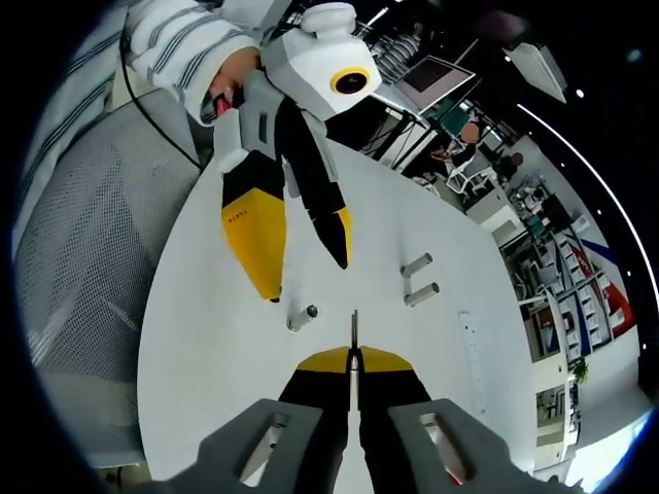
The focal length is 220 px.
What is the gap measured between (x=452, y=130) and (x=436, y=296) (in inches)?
66.75

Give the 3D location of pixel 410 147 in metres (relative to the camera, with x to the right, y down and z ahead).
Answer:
(0.616, -0.960, 1.777)

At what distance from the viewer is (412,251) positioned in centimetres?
46.5

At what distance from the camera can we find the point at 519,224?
288.8 cm

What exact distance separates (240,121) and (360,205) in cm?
38.3

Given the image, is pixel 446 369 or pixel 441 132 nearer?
pixel 446 369

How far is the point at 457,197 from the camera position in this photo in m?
3.32

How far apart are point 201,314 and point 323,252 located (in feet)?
0.66

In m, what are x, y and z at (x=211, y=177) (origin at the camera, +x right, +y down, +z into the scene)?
(-0.217, -0.123, 0.298)

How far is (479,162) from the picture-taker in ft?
7.05

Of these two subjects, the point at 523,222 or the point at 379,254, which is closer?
the point at 379,254

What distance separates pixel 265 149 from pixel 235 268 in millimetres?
200

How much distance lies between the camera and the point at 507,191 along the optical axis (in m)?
3.62

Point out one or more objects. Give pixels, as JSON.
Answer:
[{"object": "thin cotter pin", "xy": [354, 329]}]

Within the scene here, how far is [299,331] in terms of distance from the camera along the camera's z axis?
253mm

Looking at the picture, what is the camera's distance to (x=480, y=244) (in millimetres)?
765

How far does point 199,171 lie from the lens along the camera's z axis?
0.29 m

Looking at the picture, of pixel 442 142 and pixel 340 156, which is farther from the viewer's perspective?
pixel 442 142
